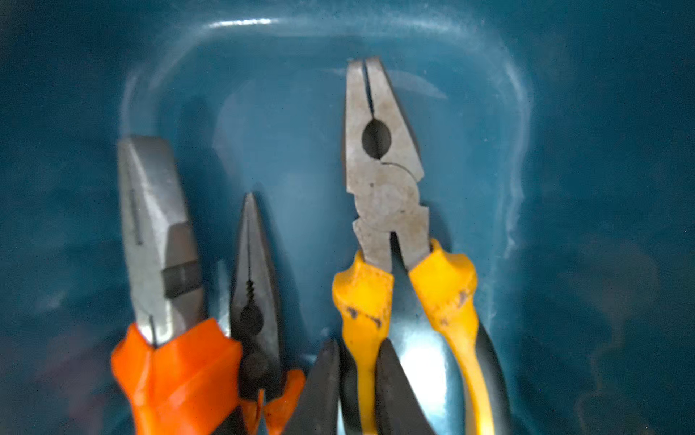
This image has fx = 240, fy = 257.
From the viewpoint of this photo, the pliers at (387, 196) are 8 centimetres away.
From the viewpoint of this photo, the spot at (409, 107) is 9 centimetres away.
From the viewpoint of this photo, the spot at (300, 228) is 9 centimetres away.
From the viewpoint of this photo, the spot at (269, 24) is 8 centimetres away.
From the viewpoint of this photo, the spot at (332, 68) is 9 centimetres away.
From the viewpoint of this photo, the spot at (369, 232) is 8 centimetres away.
